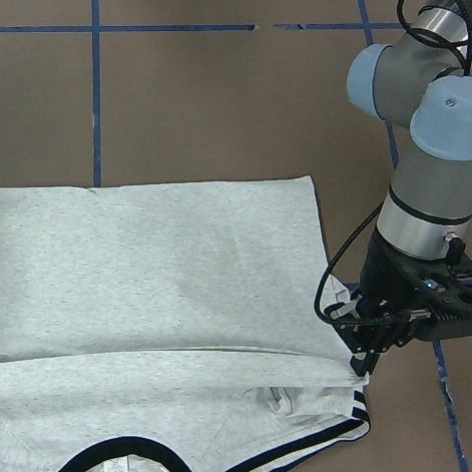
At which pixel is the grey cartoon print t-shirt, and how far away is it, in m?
(48, 336), 0.804 m
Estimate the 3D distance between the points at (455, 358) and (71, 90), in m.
0.596
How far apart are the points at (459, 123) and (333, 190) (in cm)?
36.3
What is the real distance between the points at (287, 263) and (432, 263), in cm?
24.1
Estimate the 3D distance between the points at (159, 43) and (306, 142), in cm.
25.4
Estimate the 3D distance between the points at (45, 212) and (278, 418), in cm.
36.6
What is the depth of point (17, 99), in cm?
94.5
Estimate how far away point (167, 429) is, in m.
0.769
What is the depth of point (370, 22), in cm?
102.3
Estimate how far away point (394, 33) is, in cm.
102.3
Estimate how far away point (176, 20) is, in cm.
101.3
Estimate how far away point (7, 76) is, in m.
0.962
